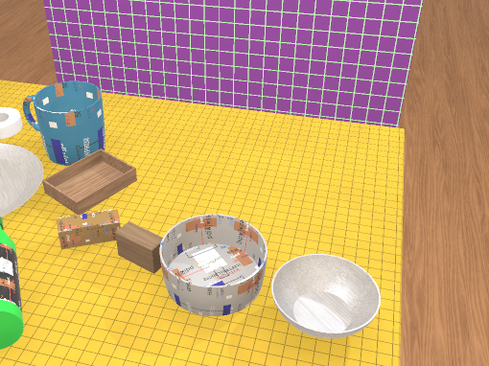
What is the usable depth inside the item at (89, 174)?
0.7 inches
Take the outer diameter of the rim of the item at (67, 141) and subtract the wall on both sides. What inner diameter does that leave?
3.5 inches
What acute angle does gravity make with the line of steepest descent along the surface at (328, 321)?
90 deg
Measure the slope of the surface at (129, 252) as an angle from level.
90 deg
